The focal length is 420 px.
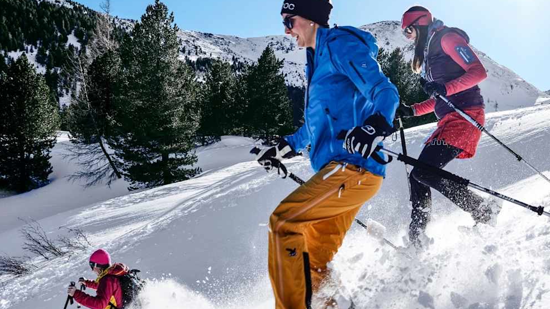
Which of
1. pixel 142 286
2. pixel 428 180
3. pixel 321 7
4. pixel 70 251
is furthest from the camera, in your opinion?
pixel 70 251

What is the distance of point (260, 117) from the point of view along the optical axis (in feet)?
116

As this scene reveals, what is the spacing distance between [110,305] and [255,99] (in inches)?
1250

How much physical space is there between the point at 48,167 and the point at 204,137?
40.1 feet

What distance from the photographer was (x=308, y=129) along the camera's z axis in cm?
286

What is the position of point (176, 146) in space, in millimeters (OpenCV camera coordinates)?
(-5247, -468, 22872)

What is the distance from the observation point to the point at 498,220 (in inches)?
169

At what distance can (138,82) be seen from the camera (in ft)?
73.2

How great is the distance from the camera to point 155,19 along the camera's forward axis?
2285cm

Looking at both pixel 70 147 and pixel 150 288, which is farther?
pixel 70 147

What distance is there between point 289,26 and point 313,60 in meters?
0.33

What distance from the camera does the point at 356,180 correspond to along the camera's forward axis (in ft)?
8.12

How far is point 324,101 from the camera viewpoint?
2.58 metres

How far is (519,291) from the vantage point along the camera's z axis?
2089 mm

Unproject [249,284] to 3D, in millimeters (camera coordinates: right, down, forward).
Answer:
(-346, 1768, 5728)

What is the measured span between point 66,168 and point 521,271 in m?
34.1

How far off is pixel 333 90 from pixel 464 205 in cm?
205

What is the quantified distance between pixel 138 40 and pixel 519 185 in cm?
2046

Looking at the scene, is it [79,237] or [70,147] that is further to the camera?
[70,147]

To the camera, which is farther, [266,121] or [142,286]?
[266,121]

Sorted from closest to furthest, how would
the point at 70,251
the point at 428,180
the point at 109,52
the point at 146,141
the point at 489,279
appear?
the point at 489,279
the point at 428,180
the point at 70,251
the point at 146,141
the point at 109,52

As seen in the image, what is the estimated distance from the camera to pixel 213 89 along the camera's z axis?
1523 inches

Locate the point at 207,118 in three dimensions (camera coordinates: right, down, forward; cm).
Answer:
(-597, -321, 3752)
